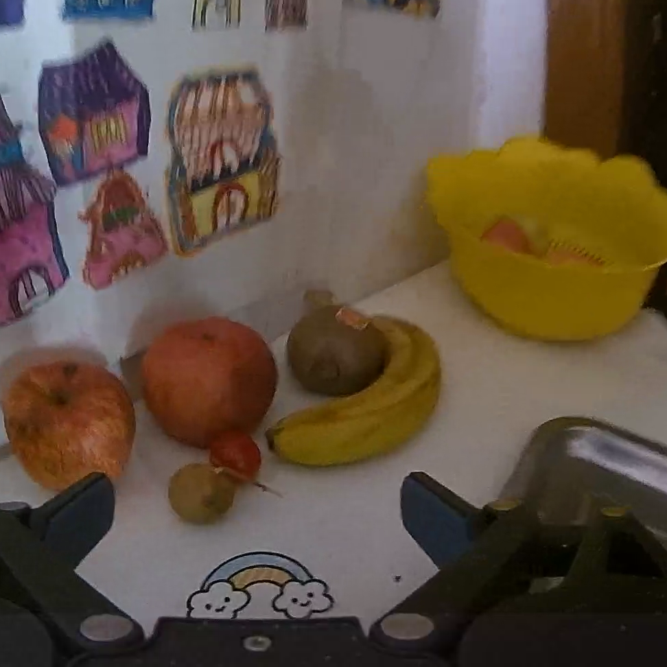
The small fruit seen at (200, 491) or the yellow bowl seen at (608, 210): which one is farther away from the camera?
yellow bowl
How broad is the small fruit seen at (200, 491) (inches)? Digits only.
1.1
